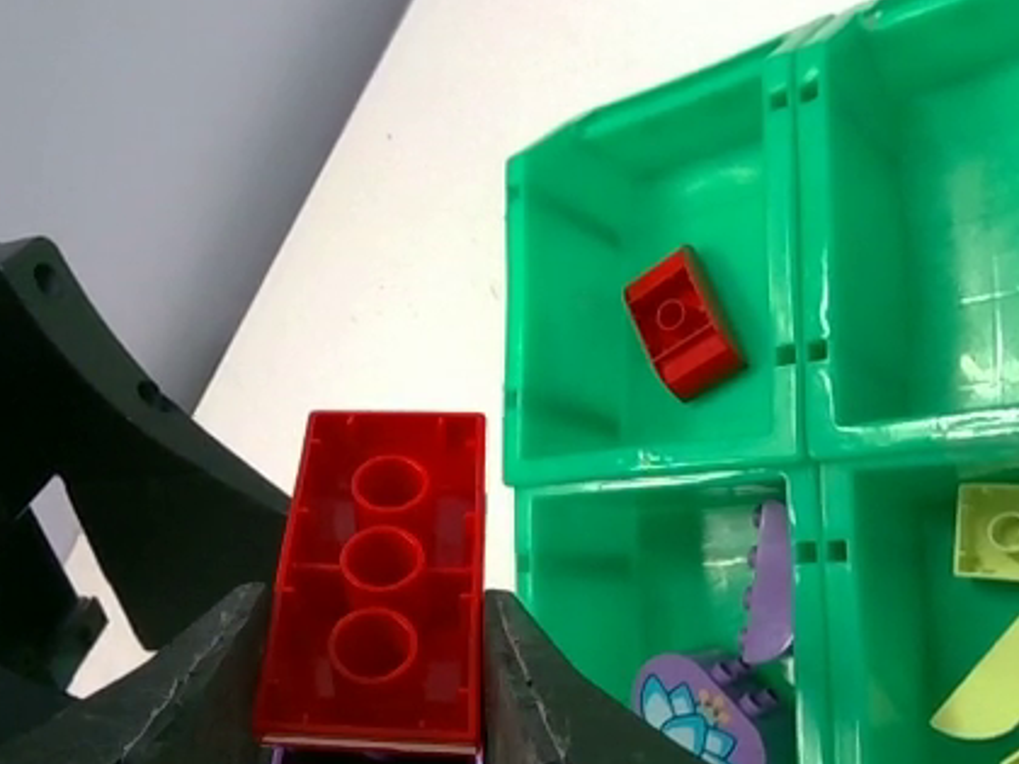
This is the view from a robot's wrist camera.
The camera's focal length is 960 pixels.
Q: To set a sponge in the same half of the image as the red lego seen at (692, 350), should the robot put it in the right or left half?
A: right
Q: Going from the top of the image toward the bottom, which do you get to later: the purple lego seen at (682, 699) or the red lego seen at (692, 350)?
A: the purple lego
